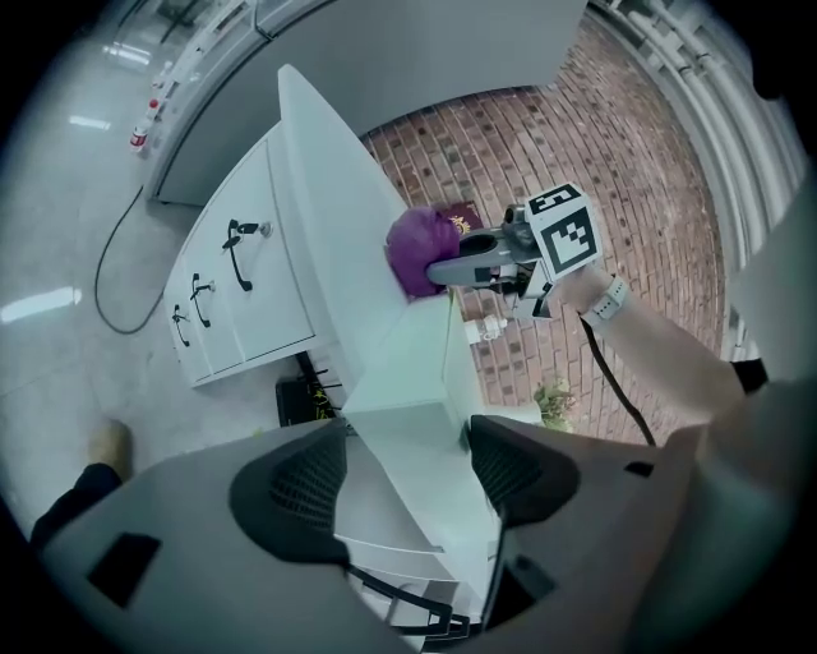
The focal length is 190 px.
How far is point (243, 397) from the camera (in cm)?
60.2
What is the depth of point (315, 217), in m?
0.124
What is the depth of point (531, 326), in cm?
65.5
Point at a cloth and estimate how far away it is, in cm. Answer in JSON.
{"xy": [418, 247], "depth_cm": 21.4}
